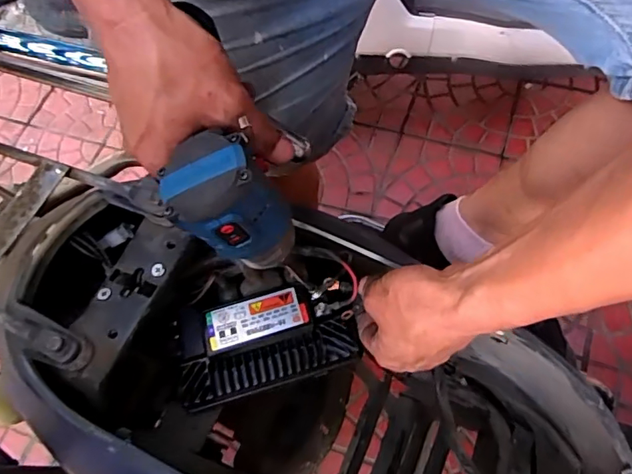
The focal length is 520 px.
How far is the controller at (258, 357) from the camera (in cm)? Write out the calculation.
Endpoints: (181, 364), (355, 326)
Actual size ≈ 15.5 cm
Size in pixels = √((355 - 181)² + (364 - 326)²) = 178 px
Depth = focal length × actual size / size in pixels = 520 × 15.5 / 178 = 45.3 cm
